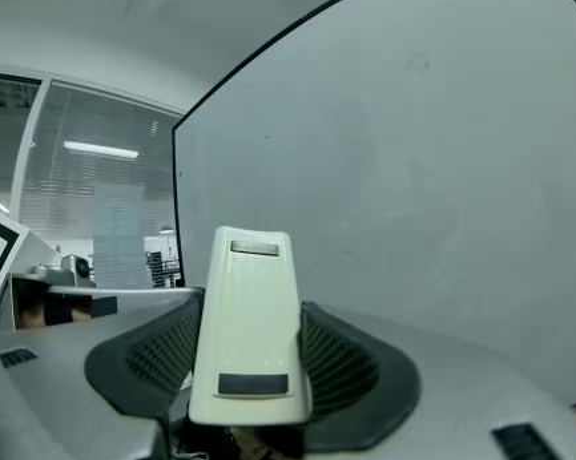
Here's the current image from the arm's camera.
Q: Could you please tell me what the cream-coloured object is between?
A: The two dark gripper fingers.
Q: For this image, determine the depth of the point at (282, 85).
A: Approximately 38.7cm.
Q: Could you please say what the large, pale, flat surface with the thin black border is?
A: It appears to be a whiteboard.
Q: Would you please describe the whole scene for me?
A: A gripper with two dark, textured fingers is holding a cream-coloured plastic block in front of a large, pale board with a black edge. To the left there is a window with blinds, with a bright light showing in the glass. The setting looks like an indoor office or lab.
Q: I need the actual distance from the point at (430, 208) to the cream plastic block eraser at pixel (244, 294), not the on-screen one.
A: Approximately 29.3cm.
Q: Give the depth of the point at (430, 208) relative to the camera.
A: Approximately 27.0cm.
Q: Do you think the cream plastic block eraser at pixel (244, 294) or the point at (387, 225) is closer to the camera?
A: The cream plastic block eraser at pixel (244, 294).
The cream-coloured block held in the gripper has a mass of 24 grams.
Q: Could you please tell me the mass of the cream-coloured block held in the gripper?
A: 24 grams.
